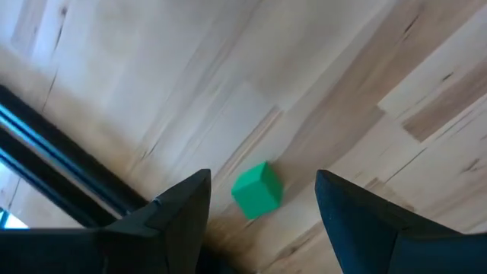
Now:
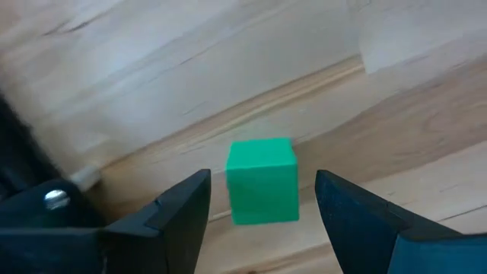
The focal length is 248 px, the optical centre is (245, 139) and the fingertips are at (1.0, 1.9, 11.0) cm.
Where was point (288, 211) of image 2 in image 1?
[266, 205]
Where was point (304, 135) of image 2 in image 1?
[273, 157]
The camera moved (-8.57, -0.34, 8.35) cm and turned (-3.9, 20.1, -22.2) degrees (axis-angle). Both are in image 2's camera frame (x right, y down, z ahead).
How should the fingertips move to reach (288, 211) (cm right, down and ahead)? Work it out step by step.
In image 1: (266, 205)
Lens distortion: small
With the camera's turn undone = (266, 205) rotated by (3.9, -20.1, 22.2) degrees = (155, 176)
Shift in x = 155 - 288 = -133 px
Pixels from centre = 155 - 245 = -90 px
Depth = (focal length · move right - pixels from centre · move ahead) / shift = (248 · (-8.57) - (-90) · 8.35) / (-133) = (-2125.36 - (-751.5)) / (-133) = -1373.86 / (-133) = 10.3 cm
Right of the camera = (x - centre x) · depth / focal length = (288 - 245) · 10.3 / 248 = 1.8 cm
Down from the camera = (y - centre y) · depth / focal length = (211 - 139) · 10.3 / 248 = 3.0 cm
Offset = (right, down, depth) - fingertips = (1.8, 3.0, 10.3) - (1.0, 1.9, 11.0) = (0.8, 1.1, -0.7) cm
Between the fingers? yes
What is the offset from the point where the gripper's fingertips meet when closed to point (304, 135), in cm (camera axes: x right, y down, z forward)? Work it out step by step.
In image 1: (273, 157)
Lens distortion: small
With the camera's turn undone = (273, 157) rotated by (3.9, -20.1, 22.2) degrees = (181, 133)
Shift in x = 181 - 304 = -123 px
Pixels from centre = 181 - 245 = -64 px
Depth = (focal length · move right - pixels from centre · move ahead) / shift = (248 · (-8.57) - (-64) · 8.35) / (-123) = (-2125.36 - (-534.4)) / (-123) = -1590.96 / (-123) = 12.9 cm
Right of the camera = (x - centre x) · depth / focal length = (304 - 245) · 12.9 / 248 = 3.1 cm
Down from the camera = (y - centre y) · depth / focal length = (135 - 139) · 12.9 / 248 = -0.2 cm
Offset = (right, down, depth) - fingertips = (3.1, -0.2, 12.9) - (1.0, 1.9, 11.0) = (2.1, -2.1, 1.9) cm
Between the fingers? no
